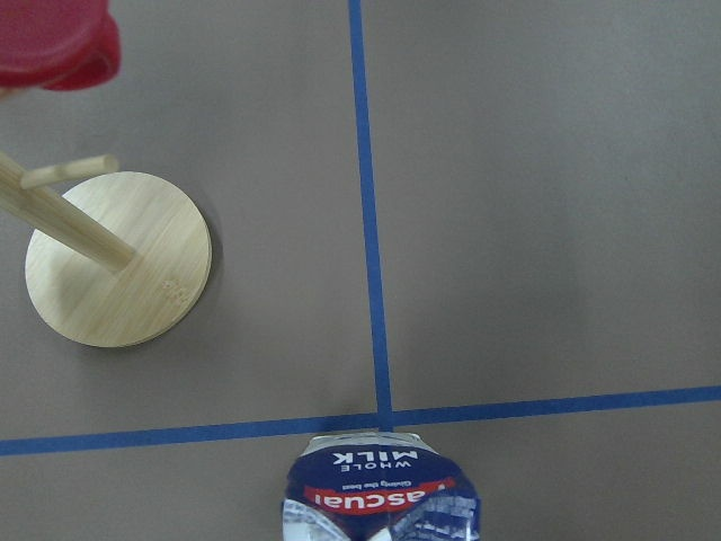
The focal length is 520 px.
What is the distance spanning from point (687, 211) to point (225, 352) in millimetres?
362

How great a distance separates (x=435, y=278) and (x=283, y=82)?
0.647ft

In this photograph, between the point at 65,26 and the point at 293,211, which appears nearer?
the point at 65,26

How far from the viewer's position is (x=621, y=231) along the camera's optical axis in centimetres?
39.6

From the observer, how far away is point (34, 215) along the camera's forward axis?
263mm

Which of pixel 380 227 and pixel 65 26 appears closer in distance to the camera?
pixel 65 26

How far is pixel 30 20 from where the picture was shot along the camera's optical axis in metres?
0.116

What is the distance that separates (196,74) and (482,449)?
356 millimetres

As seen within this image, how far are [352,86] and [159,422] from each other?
28.9 cm

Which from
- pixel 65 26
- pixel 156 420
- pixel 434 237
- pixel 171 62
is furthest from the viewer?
pixel 171 62

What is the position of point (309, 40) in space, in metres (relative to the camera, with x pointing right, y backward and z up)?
(-0.042, -0.427, 0.190)

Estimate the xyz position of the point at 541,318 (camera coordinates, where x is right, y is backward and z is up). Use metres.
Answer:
(0.131, -0.380, -0.032)

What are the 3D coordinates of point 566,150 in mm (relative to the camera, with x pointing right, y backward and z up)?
(161, -410, 96)

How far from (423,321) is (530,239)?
103 millimetres

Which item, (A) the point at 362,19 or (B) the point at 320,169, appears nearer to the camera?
(B) the point at 320,169

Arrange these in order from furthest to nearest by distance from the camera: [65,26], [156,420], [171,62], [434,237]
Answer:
[171,62], [434,237], [156,420], [65,26]

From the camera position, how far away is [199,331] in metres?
0.371

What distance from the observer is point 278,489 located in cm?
35.0

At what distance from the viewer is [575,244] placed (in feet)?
1.290

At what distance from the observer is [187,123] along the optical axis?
407 mm

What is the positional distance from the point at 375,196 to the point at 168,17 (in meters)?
0.229

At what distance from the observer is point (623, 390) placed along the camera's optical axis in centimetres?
37.0

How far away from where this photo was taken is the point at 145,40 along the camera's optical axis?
16.67 inches
